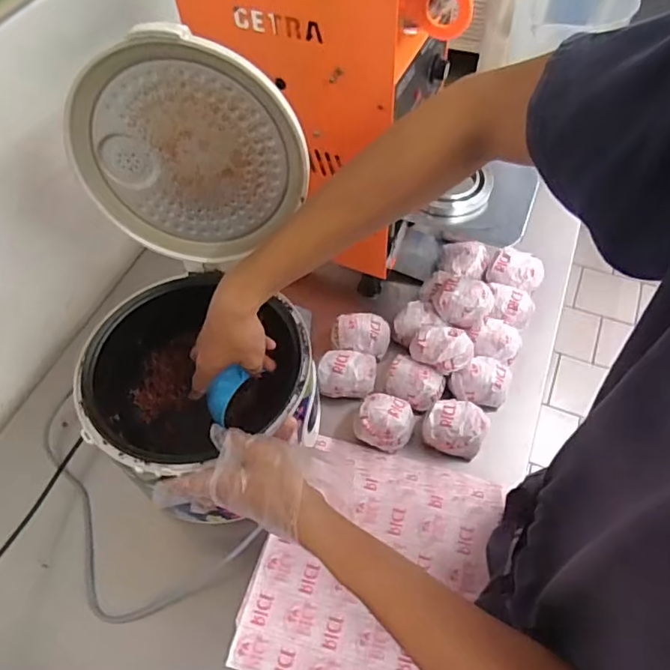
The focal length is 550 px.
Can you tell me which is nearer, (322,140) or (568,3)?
(322,140)

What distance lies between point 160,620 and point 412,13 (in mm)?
754

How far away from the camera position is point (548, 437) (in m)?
1.635

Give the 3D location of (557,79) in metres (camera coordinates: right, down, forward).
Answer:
(0.139, -0.159, 0.342)

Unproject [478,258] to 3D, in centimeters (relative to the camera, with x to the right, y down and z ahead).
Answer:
(22.6, -12.0, 86.6)

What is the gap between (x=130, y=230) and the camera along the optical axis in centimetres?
65.5

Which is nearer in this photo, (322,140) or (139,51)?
(139,51)

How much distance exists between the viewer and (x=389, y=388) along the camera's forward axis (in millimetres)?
766

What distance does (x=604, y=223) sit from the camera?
36.1 centimetres

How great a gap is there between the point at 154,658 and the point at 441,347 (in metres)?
0.523

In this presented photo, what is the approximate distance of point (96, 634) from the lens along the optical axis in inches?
25.94

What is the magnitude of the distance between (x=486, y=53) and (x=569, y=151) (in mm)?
1003

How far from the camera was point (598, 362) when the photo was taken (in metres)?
1.792

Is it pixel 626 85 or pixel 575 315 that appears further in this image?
pixel 575 315

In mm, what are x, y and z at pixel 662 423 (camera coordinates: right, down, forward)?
(189, 51, 319)

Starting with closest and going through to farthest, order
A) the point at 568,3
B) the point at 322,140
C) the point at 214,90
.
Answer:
the point at 214,90 < the point at 322,140 < the point at 568,3

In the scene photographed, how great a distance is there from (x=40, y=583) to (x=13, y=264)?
424 mm

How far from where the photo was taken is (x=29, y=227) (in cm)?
77.6

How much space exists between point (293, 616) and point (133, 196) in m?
0.513

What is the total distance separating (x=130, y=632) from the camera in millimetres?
672

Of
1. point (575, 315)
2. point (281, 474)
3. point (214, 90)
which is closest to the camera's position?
point (281, 474)

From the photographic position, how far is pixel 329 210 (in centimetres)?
44.6

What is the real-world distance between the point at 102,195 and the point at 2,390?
1.220 feet
